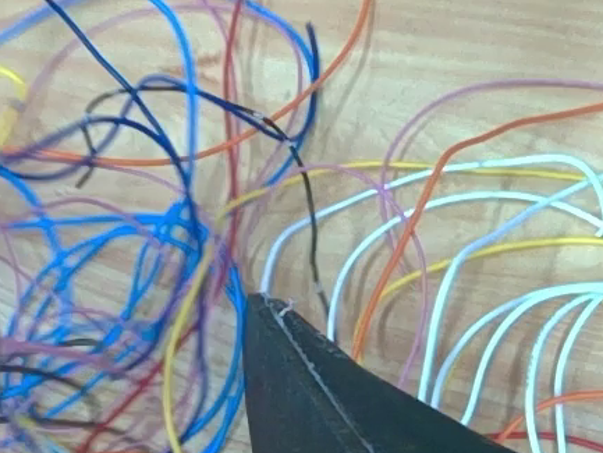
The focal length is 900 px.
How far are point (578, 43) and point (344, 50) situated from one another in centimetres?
7.3

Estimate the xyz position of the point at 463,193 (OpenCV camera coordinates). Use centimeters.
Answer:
(4.8, -1.1, 29.8)

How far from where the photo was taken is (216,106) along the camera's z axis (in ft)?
1.061

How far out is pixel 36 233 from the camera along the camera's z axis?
1.060 ft

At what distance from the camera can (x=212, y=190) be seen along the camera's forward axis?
1.031 feet

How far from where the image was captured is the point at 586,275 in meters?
0.283

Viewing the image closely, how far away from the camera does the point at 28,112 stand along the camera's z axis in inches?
13.39

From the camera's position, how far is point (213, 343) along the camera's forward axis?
29.9 cm

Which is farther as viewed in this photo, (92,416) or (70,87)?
(70,87)

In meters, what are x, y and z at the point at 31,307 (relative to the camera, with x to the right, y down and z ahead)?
(-0.098, 0.030, 0.315)

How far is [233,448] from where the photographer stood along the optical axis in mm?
289

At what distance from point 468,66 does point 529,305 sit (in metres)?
0.081

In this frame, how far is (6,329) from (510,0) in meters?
0.207

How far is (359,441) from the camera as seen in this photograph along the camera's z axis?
0.288 feet

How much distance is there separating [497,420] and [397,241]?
6.1 centimetres

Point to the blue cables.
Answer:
[113,286]

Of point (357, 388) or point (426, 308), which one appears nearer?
point (357, 388)

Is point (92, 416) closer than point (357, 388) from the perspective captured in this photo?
No
